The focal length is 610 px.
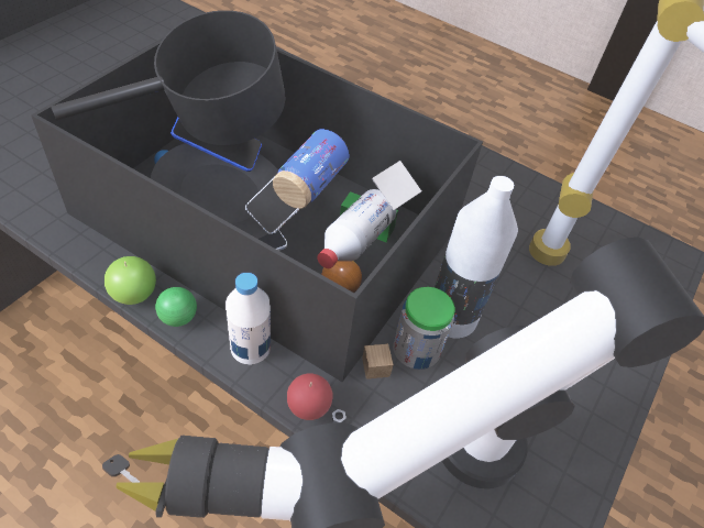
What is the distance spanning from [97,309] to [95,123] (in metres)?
0.98

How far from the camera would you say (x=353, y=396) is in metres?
0.94

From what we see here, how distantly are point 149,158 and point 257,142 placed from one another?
24.6cm

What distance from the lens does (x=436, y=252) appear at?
112.9 centimetres

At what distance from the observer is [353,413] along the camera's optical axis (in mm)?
926

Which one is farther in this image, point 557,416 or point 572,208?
point 572,208

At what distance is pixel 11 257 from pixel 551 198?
1.51 metres

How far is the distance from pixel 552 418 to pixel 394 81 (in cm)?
234.4

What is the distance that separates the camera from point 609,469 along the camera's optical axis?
2.976 ft

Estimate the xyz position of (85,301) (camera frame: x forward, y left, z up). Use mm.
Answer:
(1924, 835, -119)

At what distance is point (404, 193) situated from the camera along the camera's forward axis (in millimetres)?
1066

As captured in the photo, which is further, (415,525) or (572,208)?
(572,208)

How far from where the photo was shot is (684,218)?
2431 mm

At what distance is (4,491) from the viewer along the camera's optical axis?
154.5cm

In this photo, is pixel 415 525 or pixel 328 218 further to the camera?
pixel 328 218

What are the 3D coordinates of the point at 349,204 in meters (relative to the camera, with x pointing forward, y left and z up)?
(1.134, 0.005, 0.111)

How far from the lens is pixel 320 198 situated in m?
1.21
